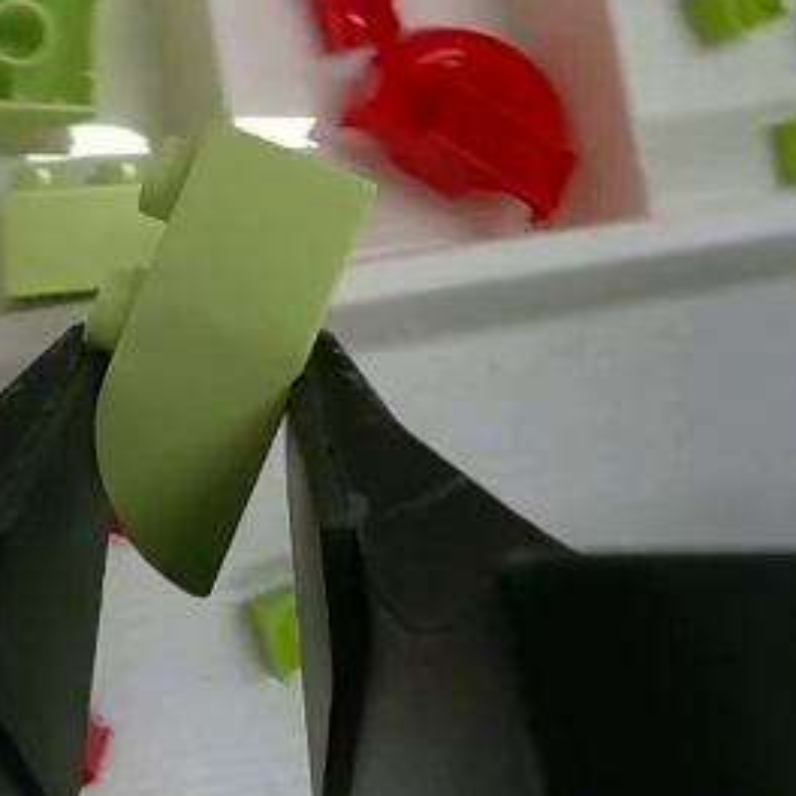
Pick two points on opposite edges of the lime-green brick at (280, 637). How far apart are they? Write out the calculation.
Physical size ≈ 1.7 cm
Edge pixels: (268, 594), (291, 675)
Size in the image = sqrt((291 - 268)^2 + (675 - 594)^2) = 84 px
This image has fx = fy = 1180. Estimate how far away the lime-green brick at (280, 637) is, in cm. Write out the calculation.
Depth = focal length * physical size / size in the image = 1180 * 1.7 / 84 = 23.9 cm
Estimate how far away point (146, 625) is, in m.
0.244
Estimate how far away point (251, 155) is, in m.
0.132
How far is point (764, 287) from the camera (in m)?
0.297
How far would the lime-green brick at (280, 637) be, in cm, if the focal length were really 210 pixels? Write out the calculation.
Depth = focal length * physical size / size in the image = 210 * 1.7 / 84 = 4.2 cm
